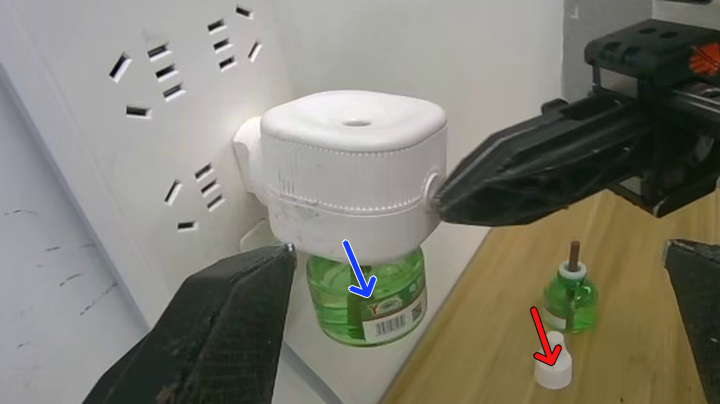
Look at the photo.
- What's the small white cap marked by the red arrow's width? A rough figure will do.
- 1 inch.
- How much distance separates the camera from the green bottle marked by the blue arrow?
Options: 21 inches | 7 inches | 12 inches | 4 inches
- 7 inches
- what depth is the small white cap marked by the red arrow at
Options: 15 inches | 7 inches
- 15 inches
